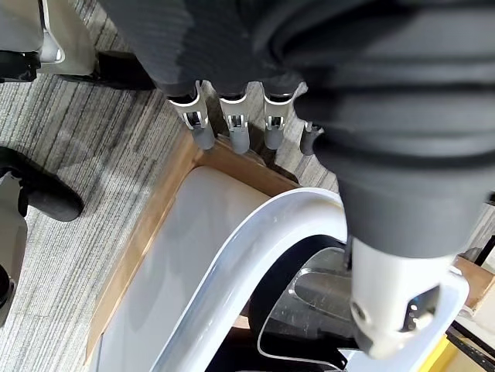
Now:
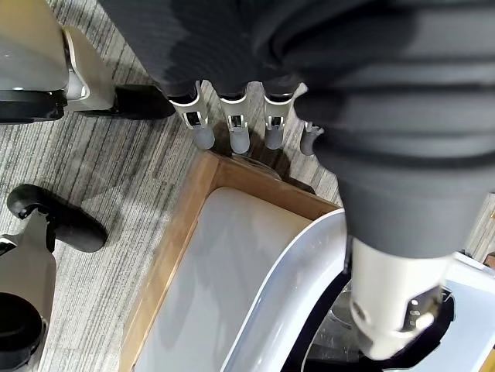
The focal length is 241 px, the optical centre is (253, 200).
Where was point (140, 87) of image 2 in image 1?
[125, 54]
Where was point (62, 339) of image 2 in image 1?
[32, 305]
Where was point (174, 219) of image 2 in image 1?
[153, 195]
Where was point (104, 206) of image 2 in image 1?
[81, 176]
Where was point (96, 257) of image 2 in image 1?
[70, 227]
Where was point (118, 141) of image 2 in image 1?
[99, 110]
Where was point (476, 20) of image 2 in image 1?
on the gripper
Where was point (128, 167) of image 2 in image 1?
[108, 137]
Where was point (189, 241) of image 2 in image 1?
[166, 217]
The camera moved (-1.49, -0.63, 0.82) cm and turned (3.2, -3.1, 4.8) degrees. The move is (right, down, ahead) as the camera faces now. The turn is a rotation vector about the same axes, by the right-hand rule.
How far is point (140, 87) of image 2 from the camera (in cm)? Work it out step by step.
Same point in image 1: (125, 54)
Lens distortion: small
Without the rotation = (125, 54) rotated by (-3.2, 3.1, -4.8) degrees = (134, 85)
Disparity in x = 134 − 140 = -6 px, too small to triangulate
Depth ≈ 47.8 cm
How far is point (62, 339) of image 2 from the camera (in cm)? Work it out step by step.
Same point in image 1: (32, 305)
Lens distortion: small
Without the rotation = (32, 305) rotated by (-3.2, 3.1, -4.8) degrees = (59, 334)
Disparity in y = 334 − 339 = -5 px, too small to triangulate
Depth ≈ 57.7 cm
